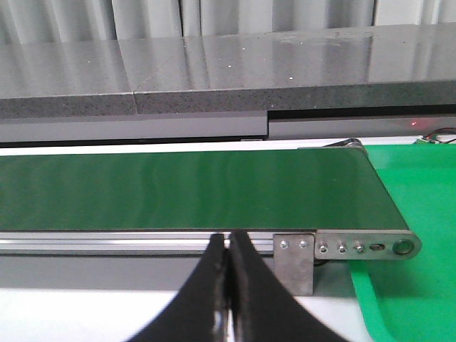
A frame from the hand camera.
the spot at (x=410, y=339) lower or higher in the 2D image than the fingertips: Lower.
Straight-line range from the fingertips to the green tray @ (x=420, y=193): 39.9 cm.
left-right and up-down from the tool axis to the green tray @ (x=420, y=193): Right: 23.5 cm / down: 11.8 cm.
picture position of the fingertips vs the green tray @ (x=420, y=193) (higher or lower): Lower.
